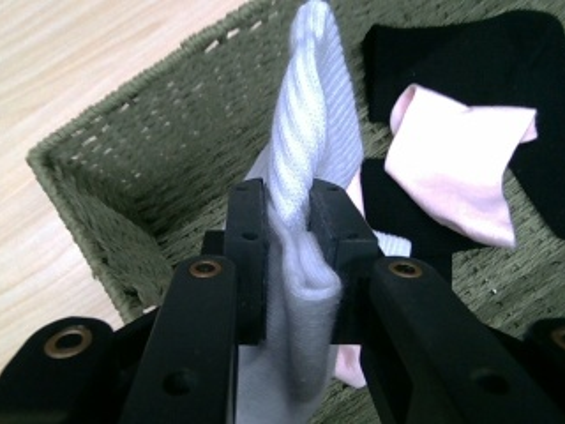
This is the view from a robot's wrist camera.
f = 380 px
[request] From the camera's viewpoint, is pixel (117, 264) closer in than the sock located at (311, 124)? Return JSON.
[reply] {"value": false}
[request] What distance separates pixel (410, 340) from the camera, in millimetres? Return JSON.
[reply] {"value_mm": 62}
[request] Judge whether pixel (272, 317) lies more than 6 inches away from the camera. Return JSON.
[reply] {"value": false}
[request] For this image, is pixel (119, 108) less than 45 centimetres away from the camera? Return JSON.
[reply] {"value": true}
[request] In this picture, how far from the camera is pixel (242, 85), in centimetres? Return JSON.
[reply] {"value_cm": 24.4}
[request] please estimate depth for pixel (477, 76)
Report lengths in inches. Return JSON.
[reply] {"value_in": 11.2}
